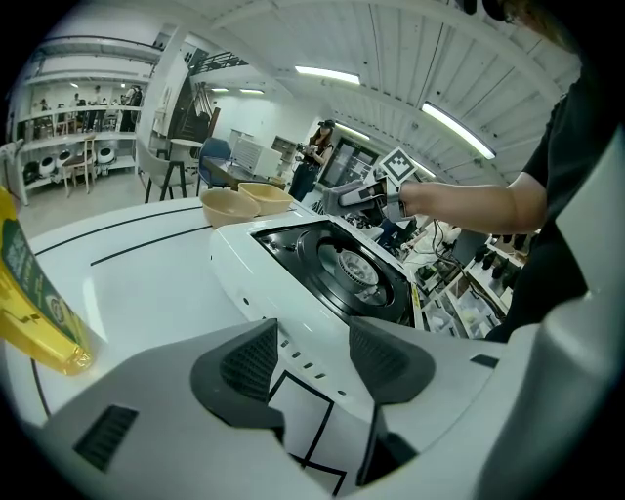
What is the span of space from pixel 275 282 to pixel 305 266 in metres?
0.033

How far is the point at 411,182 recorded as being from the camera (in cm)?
28.3

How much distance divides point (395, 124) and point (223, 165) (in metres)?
4.287

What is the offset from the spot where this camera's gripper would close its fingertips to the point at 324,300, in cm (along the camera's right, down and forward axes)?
(0.2, -1.0, 0.8)

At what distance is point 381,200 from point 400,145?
5.328 meters

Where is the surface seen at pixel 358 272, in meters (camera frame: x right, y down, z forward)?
(0.052, 0.028, 0.161)

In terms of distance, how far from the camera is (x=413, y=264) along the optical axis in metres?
1.792

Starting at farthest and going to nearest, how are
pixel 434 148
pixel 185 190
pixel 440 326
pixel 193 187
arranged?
pixel 434 148 → pixel 193 187 → pixel 440 326 → pixel 185 190

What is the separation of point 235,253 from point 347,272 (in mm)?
107

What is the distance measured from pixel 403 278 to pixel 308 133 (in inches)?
200.28

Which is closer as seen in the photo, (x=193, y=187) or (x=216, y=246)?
(x=216, y=246)

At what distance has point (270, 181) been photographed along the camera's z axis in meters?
1.307

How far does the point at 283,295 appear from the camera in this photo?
108 millimetres

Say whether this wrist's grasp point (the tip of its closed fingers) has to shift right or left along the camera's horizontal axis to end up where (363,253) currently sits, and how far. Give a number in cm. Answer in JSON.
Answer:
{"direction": "right", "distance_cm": 8.8}

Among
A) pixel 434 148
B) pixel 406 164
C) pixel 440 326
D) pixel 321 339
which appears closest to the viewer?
pixel 321 339

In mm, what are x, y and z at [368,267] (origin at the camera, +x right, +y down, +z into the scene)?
(68, 23, 173)

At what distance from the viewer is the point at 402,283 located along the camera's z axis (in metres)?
0.247

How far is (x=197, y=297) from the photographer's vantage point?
14.9cm

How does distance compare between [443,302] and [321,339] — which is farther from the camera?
[443,302]

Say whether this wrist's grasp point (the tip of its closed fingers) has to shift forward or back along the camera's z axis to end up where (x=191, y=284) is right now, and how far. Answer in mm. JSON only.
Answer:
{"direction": "forward", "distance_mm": 46}

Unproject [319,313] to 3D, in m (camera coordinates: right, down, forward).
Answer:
(0.005, 0.050, 0.106)

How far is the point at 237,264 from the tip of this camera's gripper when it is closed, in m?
0.081

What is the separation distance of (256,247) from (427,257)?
7.345 feet

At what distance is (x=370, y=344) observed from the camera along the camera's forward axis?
0.230ft

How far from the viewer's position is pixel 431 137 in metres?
2.391

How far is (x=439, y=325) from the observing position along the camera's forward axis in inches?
57.11

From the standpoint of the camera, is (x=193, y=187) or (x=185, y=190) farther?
(x=193, y=187)
